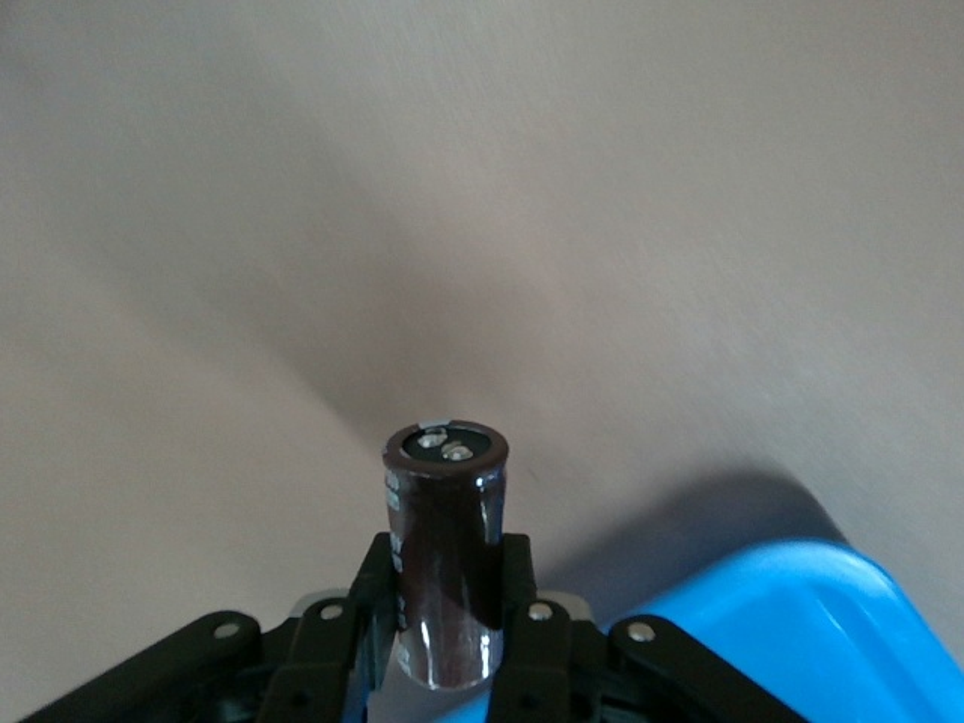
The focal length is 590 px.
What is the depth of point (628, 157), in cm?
18.5
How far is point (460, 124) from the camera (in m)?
0.187
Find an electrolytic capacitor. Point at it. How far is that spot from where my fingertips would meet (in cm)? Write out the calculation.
Where the fingertips would meet: pixel (450, 588), depth ~ 16.4 cm
Electrolytic capacitor: pixel (446, 550), depth ~ 12.8 cm
Forward = object depth - fingertip depth = 12.8 - 16.4 = -3.6 cm
Right of the fingertips ~ 0.2 cm
Down from the fingertips ~ -2.2 cm
Total distance = sqrt(forward**2 + right**2 + down**2) = sqrt((-3.6)**2 + 0.2**2 + (-2.2)**2) = 4.2 cm
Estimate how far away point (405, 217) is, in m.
0.197
